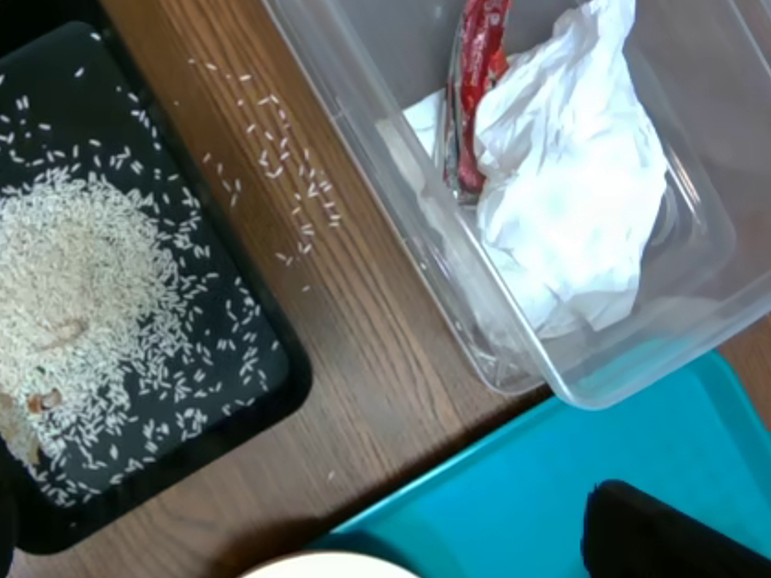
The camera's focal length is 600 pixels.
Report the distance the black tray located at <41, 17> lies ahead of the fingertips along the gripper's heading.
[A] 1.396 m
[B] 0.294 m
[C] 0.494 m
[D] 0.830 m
B
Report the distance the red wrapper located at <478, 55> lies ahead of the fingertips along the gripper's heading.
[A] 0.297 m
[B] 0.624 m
A
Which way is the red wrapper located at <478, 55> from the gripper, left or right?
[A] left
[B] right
B
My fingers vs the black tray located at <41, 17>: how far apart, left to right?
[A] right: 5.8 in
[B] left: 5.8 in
B
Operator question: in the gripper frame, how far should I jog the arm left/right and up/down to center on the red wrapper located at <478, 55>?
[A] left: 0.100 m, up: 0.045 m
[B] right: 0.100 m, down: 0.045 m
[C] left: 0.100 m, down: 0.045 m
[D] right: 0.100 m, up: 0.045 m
D
